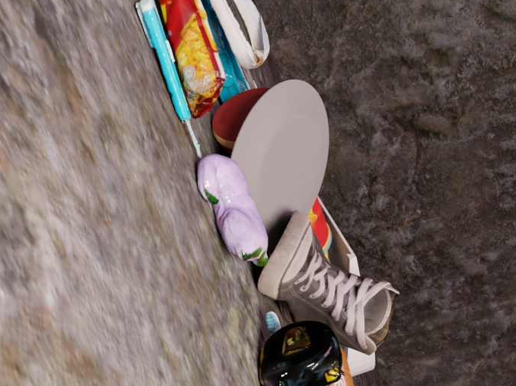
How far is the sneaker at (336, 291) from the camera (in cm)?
72.9
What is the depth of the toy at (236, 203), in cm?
59.0
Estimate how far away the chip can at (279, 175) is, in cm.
79.1
